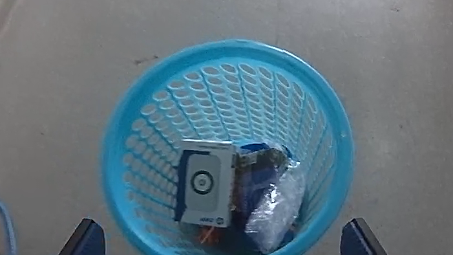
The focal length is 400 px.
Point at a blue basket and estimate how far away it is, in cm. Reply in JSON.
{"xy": [233, 90], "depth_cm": 54.6}
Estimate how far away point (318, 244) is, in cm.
60.5
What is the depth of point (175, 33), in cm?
82.9
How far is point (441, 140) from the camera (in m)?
0.630
